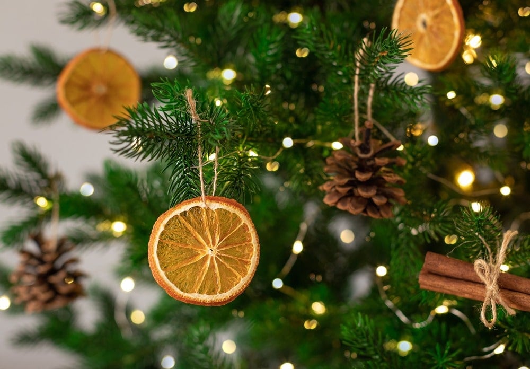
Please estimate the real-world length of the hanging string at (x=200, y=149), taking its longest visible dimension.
68 millimetres
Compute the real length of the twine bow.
59 millimetres
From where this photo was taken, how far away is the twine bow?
425 millimetres
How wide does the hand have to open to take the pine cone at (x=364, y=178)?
59 millimetres
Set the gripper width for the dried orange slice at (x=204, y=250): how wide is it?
68 millimetres
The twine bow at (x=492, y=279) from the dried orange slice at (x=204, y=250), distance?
175 millimetres
